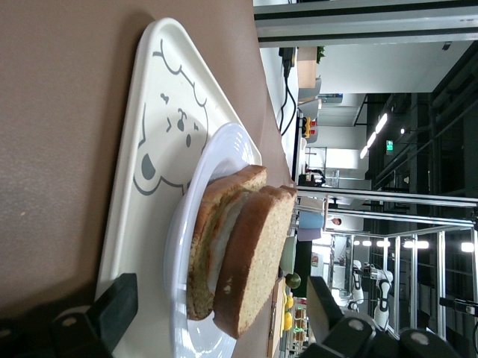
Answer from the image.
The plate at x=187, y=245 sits 3.3 centimetres from the gripper's fingertips.
